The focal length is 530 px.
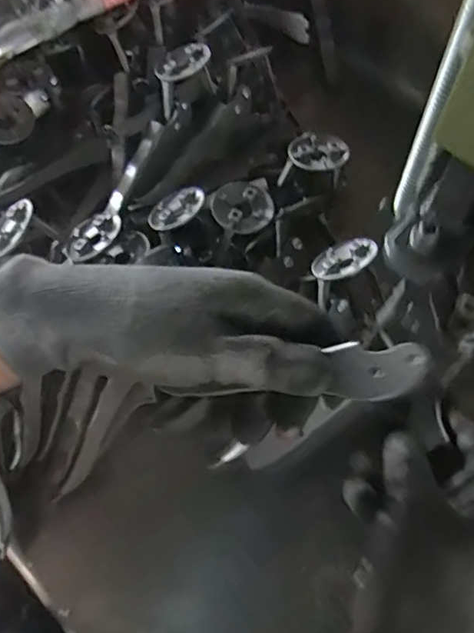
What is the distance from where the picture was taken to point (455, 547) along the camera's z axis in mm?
230

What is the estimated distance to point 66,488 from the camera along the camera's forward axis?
0.339 m

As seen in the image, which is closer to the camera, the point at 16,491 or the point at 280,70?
the point at 16,491

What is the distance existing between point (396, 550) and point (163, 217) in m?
0.253

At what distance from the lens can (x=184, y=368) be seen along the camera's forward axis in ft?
0.696

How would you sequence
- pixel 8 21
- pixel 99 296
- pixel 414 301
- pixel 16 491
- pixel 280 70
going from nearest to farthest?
pixel 99 296 → pixel 414 301 → pixel 16 491 → pixel 8 21 → pixel 280 70

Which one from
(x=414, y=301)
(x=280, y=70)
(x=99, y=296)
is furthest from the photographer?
(x=280, y=70)

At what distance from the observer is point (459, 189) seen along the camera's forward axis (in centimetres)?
20.8

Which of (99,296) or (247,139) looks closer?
(99,296)

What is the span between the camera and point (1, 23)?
415 millimetres

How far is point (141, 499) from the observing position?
0.431m

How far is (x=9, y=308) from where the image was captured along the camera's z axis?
0.213 meters

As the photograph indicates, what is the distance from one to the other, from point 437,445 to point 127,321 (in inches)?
7.45

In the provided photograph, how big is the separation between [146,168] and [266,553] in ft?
1.055

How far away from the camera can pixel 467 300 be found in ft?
0.741

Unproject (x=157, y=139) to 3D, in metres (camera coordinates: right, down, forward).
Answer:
(-0.060, -0.133, 0.408)

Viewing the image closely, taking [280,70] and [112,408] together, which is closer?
[112,408]

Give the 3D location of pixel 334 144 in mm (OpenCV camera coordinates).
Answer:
(70, -123, 384)

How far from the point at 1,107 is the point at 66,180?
2.66 inches

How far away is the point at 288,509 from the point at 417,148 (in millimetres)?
321

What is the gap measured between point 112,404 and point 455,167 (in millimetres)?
245

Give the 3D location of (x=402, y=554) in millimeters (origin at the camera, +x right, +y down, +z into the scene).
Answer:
(72, 104, 230)

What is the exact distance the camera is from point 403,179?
0.232 m
